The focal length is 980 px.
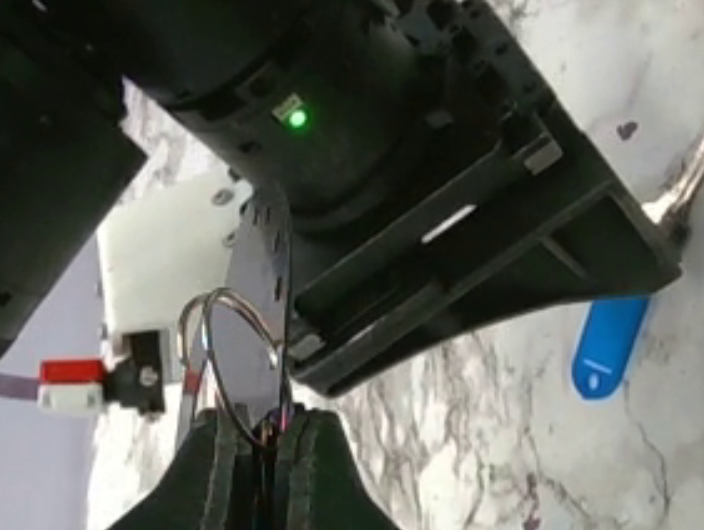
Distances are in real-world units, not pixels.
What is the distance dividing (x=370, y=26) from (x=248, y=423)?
0.13 metres

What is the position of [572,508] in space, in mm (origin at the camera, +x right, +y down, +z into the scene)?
(78, 87, 347)

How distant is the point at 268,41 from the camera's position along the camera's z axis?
0.710 ft

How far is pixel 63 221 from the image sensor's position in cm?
20.5

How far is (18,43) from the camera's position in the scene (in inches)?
7.68

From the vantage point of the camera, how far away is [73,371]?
0.946 feet

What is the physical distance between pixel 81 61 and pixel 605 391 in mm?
220

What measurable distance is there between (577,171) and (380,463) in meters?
0.23

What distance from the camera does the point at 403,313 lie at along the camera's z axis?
264mm

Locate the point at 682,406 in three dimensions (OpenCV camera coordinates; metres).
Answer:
(0.107, 0.046, 0.319)

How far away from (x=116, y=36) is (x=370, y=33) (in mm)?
59

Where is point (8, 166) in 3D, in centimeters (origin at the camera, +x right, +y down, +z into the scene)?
(-6.8, -2.0, 19.4)

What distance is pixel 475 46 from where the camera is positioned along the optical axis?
26.5 cm

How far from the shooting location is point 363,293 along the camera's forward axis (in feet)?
0.87

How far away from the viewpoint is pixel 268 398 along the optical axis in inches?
5.43

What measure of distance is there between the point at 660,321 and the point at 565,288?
61mm

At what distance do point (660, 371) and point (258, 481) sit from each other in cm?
24.1

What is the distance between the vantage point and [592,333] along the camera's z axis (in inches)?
13.94
